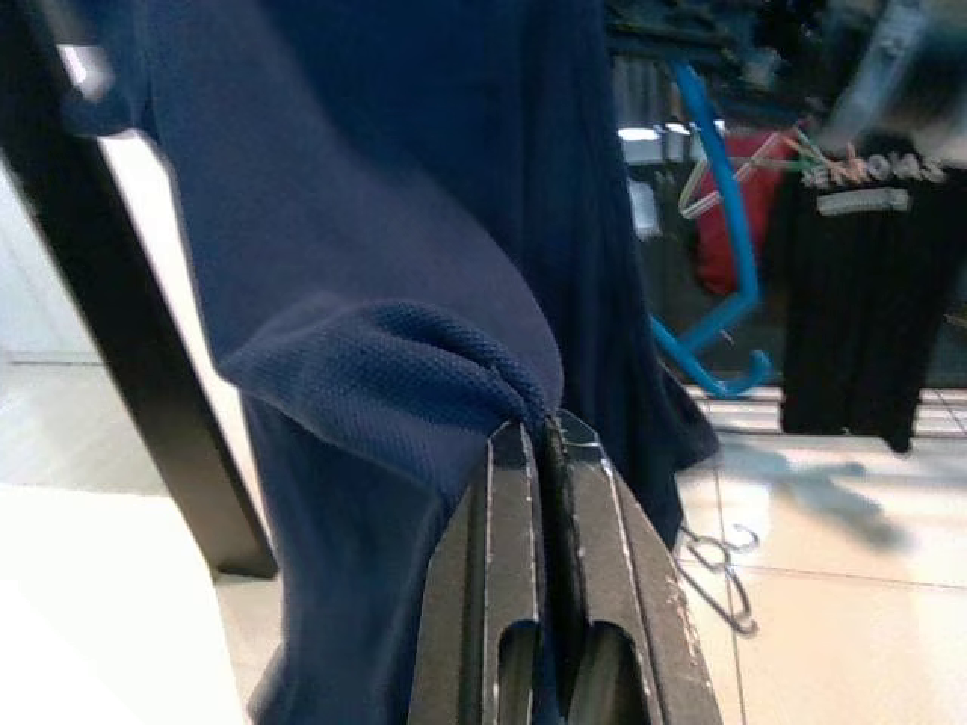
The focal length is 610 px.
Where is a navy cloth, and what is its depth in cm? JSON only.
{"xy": [398, 172], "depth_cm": 15.0}
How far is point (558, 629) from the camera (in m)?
0.07
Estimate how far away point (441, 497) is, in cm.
9.1
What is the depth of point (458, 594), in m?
0.07
